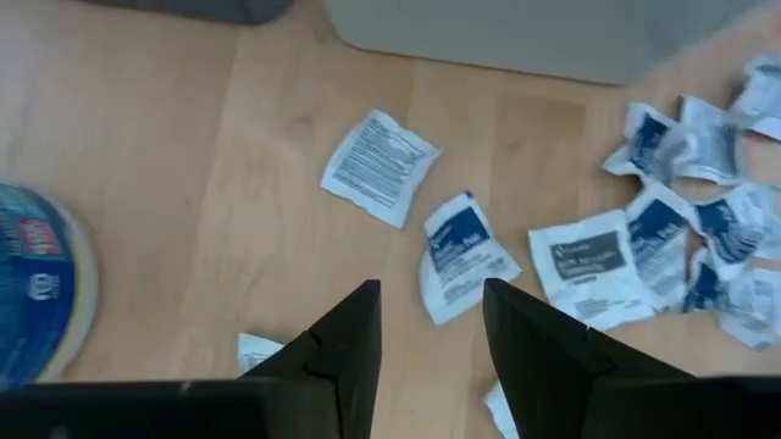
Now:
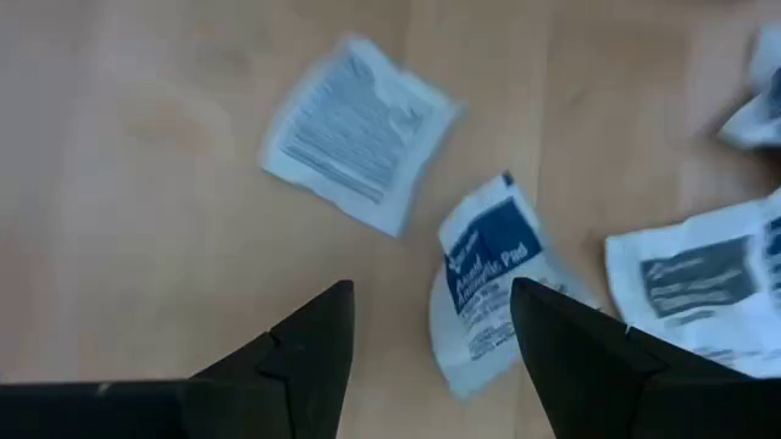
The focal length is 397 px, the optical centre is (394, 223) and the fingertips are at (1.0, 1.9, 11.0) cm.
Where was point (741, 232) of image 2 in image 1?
[612, 228]
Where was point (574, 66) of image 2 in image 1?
[511, 125]
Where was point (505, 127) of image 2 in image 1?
[468, 163]
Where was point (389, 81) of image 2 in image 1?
[398, 136]
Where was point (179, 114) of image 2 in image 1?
[273, 155]
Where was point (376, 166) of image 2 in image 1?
[389, 187]
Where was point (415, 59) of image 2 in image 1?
[413, 122]
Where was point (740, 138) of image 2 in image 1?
[614, 169]
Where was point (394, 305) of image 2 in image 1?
[398, 270]
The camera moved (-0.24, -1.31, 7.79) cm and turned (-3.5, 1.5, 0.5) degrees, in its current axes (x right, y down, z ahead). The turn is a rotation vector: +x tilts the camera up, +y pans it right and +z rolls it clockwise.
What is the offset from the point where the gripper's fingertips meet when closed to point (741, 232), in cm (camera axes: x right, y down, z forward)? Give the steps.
Match in image 1: (612, 228)
Lens distortion: small
Without the rotation = (612, 228) rotated by (3.5, -1.5, -0.5) degrees = (599, 202)
Parallax in x = 599 - 741 = -142 px
Pixels from centre = 599 - 394 = 205 px
Depth = (focal length · move right - pixels from centre · move ahead) / parallax = (397 · (-0.24) - 205 · 7.79) / (-142) = (-95.28 - 1596.95) / (-142) = -1692.23 / (-142) = 11.9 cm
Right of the camera ≈ 10.6 cm
Down from the camera ≈ 0.3 cm
From the fingertips = (right, down, depth) - fingertips = (10.6, 0.3, 11.9) - (1.0, 1.9, 11.0) = (9.6, -1.6, 0.9) cm
Between the fingers? no
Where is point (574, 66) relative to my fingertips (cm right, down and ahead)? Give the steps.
Match in image 1: (511, 125)
Lens distortion: small
Without the rotation = (511, 125) rotated by (3.5, -1.5, -0.5) degrees = (501, 99)
Parallax in x = 501 - 574 = -73 px
Pixels from centre = 501 - 394 = 107 px
Depth = (focal length · move right - pixels from centre · move ahead) / parallax = (397 · (-0.24) - 107 · 7.79) / (-73) = (-95.28 - 833.53) / (-73) = -928.81 / (-73) = 12.7 cm
Right of the camera = (x - centre x) · depth / focal length = (574 - 394) · 12.7 / 397 = 5.8 cm
Down from the camera = (y - centre y) · depth / focal length = (66 - 223) · 12.7 / 397 = -5.0 cm
From the fingertips = (right, down, depth) - fingertips = (5.8, -5.0, 12.7) - (1.0, 1.9, 11.0) = (4.8, -6.9, 1.7) cm
Between the fingers? no
